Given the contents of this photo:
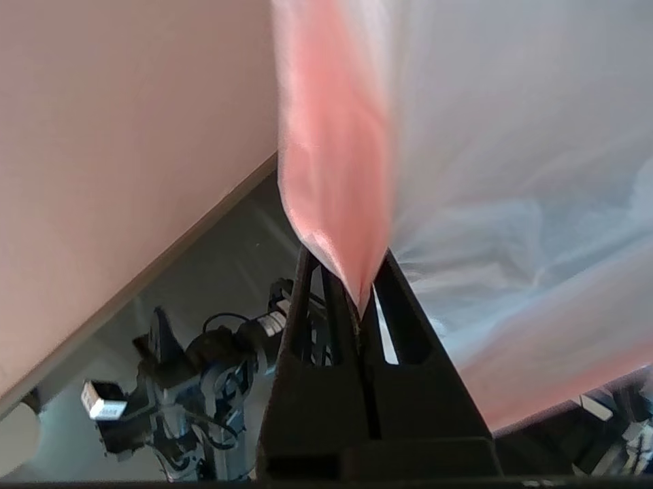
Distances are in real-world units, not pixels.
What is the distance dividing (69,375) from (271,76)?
0.56 meters

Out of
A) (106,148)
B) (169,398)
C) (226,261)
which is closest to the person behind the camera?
(169,398)

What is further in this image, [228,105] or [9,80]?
[228,105]

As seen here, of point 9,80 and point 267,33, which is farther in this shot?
point 267,33

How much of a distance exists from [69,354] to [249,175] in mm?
395

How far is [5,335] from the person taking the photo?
0.58m

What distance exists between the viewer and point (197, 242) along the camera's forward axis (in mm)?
725

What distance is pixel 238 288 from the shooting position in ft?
2.43

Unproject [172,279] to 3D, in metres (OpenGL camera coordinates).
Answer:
(-0.254, -0.057, -0.706)

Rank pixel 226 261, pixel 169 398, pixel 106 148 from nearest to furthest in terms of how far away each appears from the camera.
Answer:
pixel 169 398 → pixel 106 148 → pixel 226 261

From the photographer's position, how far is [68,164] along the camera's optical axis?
22.53 inches

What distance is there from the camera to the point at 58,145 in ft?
1.83

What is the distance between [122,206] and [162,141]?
112 mm

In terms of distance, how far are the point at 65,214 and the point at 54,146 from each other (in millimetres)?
94

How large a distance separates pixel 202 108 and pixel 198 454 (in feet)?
1.61

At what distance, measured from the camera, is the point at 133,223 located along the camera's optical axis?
25.49 inches

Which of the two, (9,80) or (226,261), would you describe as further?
(226,261)

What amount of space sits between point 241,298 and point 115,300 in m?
0.20

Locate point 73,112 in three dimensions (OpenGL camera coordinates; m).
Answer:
(-0.333, 0.174, -0.558)

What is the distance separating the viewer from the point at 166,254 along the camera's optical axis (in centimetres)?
70.3

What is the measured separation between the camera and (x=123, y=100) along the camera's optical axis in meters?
0.59

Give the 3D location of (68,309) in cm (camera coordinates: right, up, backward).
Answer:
(-38.2, -9.6, -62.5)

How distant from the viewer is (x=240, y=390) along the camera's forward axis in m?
0.56
